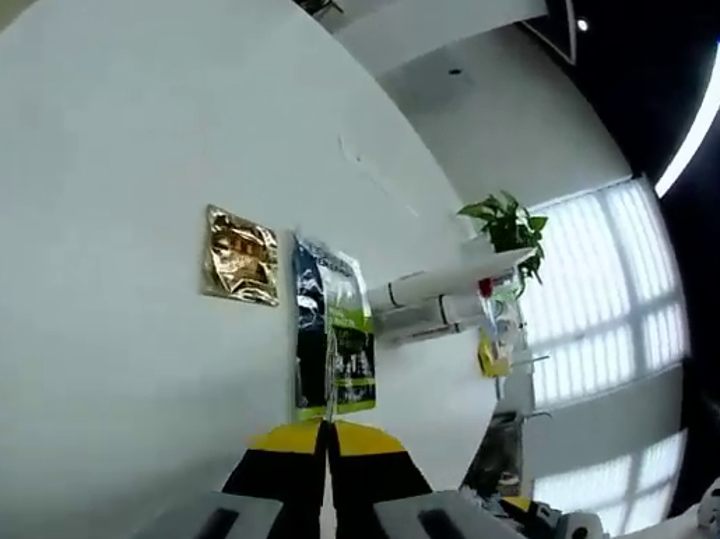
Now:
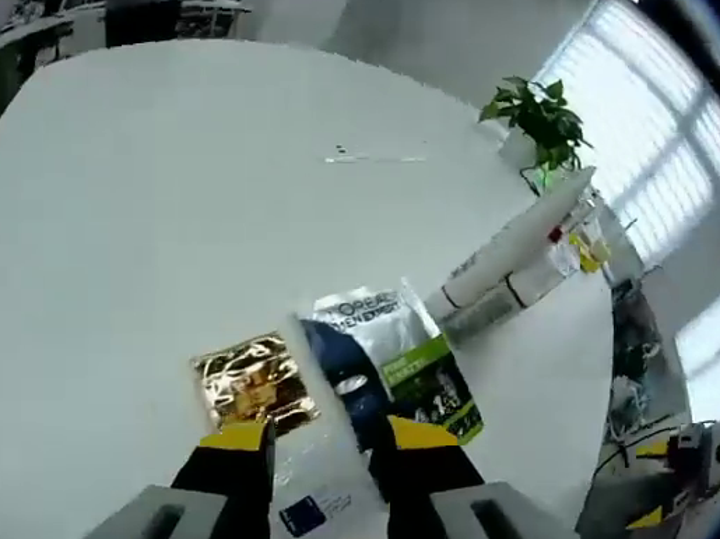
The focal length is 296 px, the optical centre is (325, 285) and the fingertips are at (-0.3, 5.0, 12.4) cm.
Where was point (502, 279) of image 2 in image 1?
[436, 297]
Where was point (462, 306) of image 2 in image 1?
[397, 304]
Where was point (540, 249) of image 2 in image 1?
[472, 290]
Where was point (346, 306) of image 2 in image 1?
[321, 250]
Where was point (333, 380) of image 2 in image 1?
[297, 292]
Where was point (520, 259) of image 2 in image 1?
[456, 287]
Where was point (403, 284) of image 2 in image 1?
[356, 266]
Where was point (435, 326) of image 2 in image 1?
[369, 309]
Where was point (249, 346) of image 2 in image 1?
[253, 227]
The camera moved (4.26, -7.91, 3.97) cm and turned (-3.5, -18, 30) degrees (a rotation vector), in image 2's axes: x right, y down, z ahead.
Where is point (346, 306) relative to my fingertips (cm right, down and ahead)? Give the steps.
Match in image 1: (321, 250)
Lens distortion: small
With the camera's turn undone = (321, 250) rotated by (3.5, 18, -30) degrees = (390, 213)
Shift in y = 213 - 306 = -93 px
Pixels from centre = 213 - 285 = -72 px
Depth = (focal length * move down - pixels from centre * move ahead) / shift = (296 * (-7.91) - (-72) * 3.97) / (-93) = (-2341.36 - (-285.84)) / (-93) = -2055.52 / (-93) = 22.1 cm
Right of the camera = (x - centre x) * depth / focal length = (346 - 325) * 22.1 / 296 = 1.6 cm
Down from the camera = (y - centre y) * depth / focal length = (306 - 285) * 22.1 / 296 = 1.6 cm
From the fingertips = (right, down, depth) - fingertips = (1.6, 1.6, 22.1) - (-0.3, 5.0, 12.4) = (1.9, -3.4, 9.7) cm
Would closing now pinch that exact spot? no
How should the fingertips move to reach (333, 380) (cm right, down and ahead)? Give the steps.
Match in image 1: (297, 292)
Lens distortion: small
With the camera's turn undone = (297, 292) rotated by (3.5, 18, -30) degrees = (390, 264)
Shift in y = 264 - 380 = -116 px
Pixels from centre = 264 - 285 = -21 px
Depth = (focal length * move down - pixels from centre * move ahead) / shift = (296 * (-7.91) - (-21) * 3.97) / (-116) = (-2341.36 - (-83.37)) / (-116) = -2257.99 / (-116) = 19.5 cm
Right of the camera ≈ 0.6 cm
Down from the camera ≈ 6.5 cm
From the fingertips = (right, down, depth) - fingertips = (0.6, 6.5, 19.5) - (-0.3, 5.0, 12.4) = (0.9, 1.5, 7.1) cm
Would closing now pinch that exact spot? no
